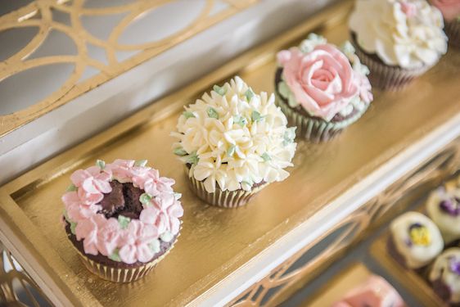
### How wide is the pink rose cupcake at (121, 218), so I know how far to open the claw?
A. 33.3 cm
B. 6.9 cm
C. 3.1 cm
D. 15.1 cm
B

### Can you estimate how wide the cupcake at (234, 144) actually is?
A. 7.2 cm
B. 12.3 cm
A

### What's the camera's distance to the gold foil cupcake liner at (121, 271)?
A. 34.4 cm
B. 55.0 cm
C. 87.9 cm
B

